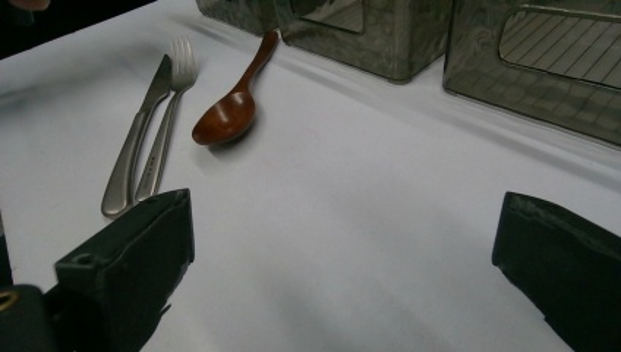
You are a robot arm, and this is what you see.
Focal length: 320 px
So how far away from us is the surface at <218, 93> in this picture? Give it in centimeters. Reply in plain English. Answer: About 27.7 cm.
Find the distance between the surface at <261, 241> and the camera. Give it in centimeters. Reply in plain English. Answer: That's 16.6 cm.
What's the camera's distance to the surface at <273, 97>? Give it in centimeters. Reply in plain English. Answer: It's 25.5 cm away.
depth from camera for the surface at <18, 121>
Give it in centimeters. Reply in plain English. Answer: Depth: 31.3 cm.
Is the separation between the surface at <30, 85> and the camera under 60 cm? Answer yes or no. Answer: Yes.
